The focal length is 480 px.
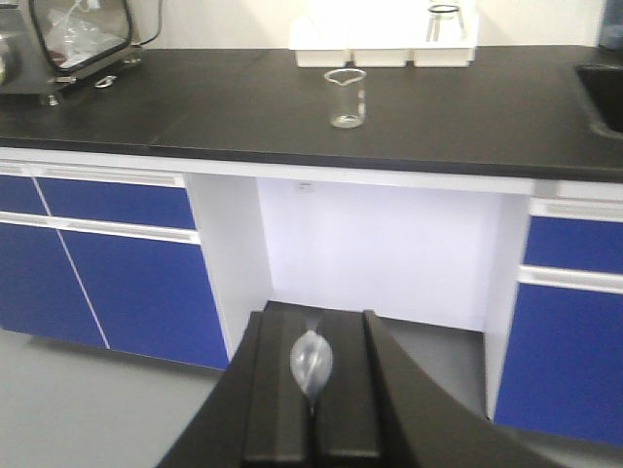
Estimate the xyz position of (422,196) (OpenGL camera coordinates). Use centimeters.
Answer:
(29.1, 5.8, -125.9)

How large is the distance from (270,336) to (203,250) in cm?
103.0

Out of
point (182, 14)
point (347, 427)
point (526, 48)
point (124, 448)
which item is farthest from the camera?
point (182, 14)

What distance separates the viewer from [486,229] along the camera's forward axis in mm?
1262

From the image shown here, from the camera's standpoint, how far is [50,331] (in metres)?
1.45

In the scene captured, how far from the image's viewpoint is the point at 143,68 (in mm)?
1458

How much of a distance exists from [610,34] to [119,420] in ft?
5.42

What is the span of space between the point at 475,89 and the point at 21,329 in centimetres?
145.9

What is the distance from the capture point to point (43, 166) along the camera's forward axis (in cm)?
109.3

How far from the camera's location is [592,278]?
0.87 meters

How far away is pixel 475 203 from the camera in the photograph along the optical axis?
1.23 metres

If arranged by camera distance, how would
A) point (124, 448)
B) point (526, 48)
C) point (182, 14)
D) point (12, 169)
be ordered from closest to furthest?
point (12, 169) < point (124, 448) < point (526, 48) < point (182, 14)

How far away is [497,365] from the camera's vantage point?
1107 mm

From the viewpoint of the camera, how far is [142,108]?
3.779 ft

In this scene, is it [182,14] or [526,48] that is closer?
[526,48]

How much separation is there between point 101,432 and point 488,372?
1024 millimetres

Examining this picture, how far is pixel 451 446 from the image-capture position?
0.221ft

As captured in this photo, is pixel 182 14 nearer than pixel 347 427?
No

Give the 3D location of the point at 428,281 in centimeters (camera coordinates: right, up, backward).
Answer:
(34.1, -18.2, -140.3)

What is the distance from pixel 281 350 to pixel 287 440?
2.6cm

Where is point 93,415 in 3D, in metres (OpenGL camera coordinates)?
(-0.597, -0.541, -1.331)

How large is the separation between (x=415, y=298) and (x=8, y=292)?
118.5cm

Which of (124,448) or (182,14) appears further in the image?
(182,14)
